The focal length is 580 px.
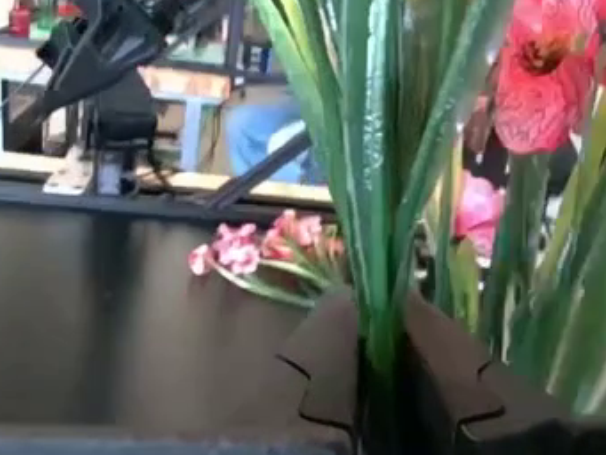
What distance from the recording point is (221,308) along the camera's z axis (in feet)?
1.971

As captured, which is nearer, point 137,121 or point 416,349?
point 416,349

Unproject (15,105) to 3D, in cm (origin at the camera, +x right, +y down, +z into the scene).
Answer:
(-88.9, -37.7, 178.7)

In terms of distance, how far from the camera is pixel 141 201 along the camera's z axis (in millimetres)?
776

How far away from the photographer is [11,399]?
1.442ft

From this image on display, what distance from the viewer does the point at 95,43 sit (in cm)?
39.4

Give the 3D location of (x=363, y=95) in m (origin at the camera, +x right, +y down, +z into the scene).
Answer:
(0.009, -0.019, 0.083)

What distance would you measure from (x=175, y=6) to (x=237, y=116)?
1.942m

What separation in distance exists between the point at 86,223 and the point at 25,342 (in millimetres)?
251

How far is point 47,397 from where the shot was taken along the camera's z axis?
0.447m

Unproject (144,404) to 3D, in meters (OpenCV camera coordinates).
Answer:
(-0.124, 0.139, 0.456)

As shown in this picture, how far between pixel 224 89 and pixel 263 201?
1107 mm

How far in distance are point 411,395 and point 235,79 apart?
197.6 cm

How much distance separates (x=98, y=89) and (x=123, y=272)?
0.277m

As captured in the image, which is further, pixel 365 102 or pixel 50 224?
pixel 50 224

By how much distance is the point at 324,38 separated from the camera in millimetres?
84

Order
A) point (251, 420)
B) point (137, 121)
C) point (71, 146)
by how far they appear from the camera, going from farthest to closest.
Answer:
point (71, 146) → point (137, 121) → point (251, 420)

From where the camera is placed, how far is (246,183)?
0.784 m

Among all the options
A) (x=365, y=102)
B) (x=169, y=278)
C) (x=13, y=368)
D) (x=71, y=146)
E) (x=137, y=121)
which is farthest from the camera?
(x=71, y=146)

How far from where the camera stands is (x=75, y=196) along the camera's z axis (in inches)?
29.96

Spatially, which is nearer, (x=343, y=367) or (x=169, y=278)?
(x=343, y=367)

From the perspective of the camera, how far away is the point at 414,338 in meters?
0.081

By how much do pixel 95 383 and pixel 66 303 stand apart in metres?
0.123
